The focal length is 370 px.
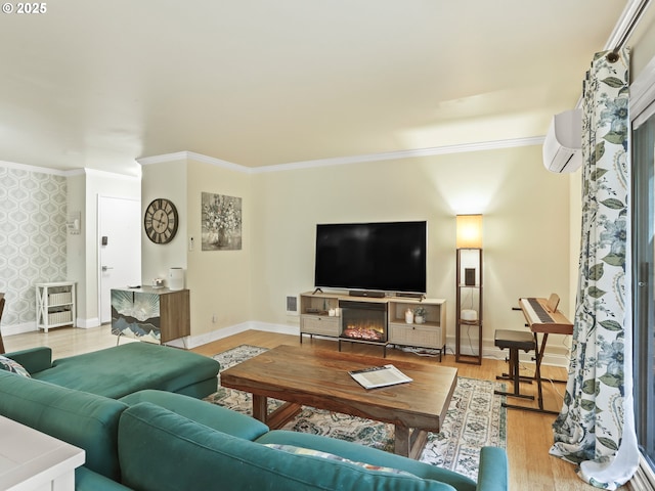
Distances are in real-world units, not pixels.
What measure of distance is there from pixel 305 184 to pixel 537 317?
11.2 feet

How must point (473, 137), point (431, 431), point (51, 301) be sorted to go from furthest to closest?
point (51, 301) → point (473, 137) → point (431, 431)

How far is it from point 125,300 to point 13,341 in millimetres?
1933

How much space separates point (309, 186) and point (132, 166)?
2.63m

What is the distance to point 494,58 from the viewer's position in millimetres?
2367

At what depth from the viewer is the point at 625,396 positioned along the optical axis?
1.98 metres

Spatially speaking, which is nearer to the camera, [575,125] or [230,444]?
[230,444]

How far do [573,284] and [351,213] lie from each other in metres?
2.62

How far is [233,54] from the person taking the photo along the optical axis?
230cm

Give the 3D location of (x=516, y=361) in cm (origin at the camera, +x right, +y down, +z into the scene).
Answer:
(159, 98, 316)

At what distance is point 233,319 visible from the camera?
17.8 ft

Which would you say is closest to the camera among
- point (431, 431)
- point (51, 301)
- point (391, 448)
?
point (431, 431)

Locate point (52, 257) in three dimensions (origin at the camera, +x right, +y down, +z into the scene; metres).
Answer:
(-4.26, 0.18, 5.81)

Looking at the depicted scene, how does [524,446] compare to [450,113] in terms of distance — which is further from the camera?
[450,113]

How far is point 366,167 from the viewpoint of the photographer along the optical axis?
4910 mm

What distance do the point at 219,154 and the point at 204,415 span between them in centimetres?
375

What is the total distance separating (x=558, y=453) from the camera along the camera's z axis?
7.54ft

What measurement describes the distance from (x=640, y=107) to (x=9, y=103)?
4440 millimetres

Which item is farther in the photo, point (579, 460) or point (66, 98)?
point (66, 98)

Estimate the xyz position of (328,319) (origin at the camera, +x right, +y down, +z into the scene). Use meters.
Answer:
(0.01, 0.93, 4.68)

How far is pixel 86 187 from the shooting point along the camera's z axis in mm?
5711

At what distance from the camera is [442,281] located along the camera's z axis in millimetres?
4504

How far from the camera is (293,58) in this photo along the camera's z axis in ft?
7.73
